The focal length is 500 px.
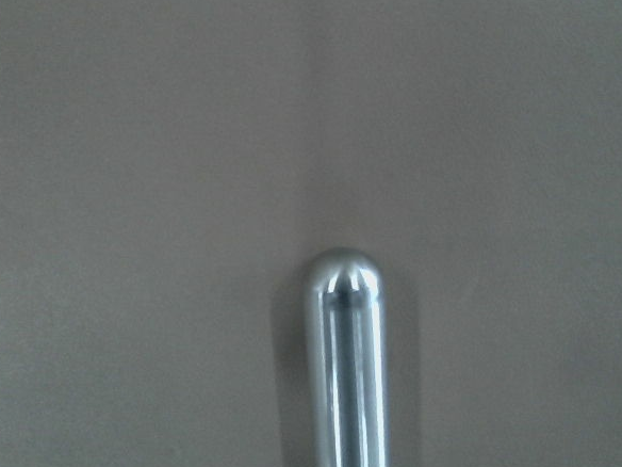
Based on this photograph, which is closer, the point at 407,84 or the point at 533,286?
the point at 407,84

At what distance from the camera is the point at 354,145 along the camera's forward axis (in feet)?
0.48

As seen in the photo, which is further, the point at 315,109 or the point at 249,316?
the point at 249,316

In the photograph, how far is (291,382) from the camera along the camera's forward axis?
0.17 metres

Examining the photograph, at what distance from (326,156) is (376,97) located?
0.02 meters

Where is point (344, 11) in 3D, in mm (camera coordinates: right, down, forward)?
(9, -60, 134)

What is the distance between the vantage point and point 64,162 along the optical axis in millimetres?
144

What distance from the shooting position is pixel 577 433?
0.18 m

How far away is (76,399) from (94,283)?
0.150ft

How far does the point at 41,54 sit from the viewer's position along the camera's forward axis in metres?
0.14

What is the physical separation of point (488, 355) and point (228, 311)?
90 millimetres

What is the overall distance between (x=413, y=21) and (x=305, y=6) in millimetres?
30

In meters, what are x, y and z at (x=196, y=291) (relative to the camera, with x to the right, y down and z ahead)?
(-0.037, 0.019, 0.159)

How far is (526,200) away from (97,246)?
5.26 inches

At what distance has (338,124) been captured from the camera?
14.4cm

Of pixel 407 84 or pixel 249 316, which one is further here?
pixel 249 316

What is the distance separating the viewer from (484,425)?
181 millimetres

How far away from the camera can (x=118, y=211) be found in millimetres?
150

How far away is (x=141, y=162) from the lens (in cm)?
14.5

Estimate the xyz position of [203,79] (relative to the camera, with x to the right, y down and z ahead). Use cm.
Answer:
(-3.0, -4.3, 13.8)

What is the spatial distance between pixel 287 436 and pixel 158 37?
138 millimetres
